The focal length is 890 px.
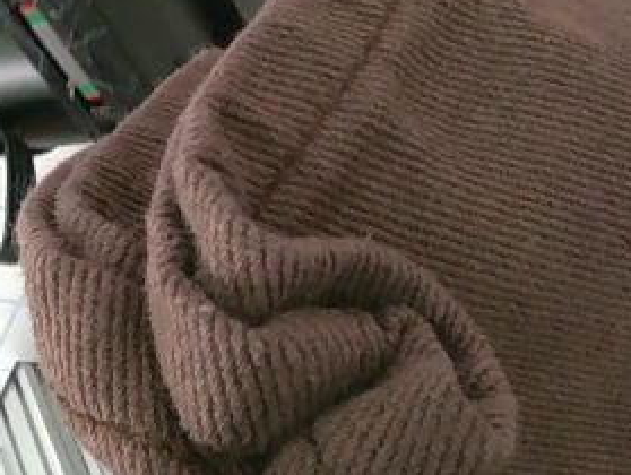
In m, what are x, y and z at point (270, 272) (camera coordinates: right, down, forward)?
(-0.004, 0.003, 0.081)

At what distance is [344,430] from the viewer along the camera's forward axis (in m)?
0.079

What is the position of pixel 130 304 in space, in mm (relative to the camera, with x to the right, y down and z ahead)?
(-18, 6, 85)

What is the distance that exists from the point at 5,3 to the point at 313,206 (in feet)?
0.370

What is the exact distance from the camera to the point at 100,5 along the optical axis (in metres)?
0.177

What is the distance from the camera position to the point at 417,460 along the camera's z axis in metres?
0.080

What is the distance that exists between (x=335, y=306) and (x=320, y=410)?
1.1 cm

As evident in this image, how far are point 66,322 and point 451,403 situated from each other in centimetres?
3.6

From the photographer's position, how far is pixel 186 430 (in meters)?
0.081

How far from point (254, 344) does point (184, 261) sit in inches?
0.51

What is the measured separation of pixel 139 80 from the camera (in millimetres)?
193

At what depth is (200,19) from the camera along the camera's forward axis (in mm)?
224

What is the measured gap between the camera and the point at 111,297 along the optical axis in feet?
0.277

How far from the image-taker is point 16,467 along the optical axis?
684mm

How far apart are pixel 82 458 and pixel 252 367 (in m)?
0.586

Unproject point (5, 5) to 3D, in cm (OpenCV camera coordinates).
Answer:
(-6.6, -4.9, 17.9)

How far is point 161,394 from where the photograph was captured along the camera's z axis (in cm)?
8.3
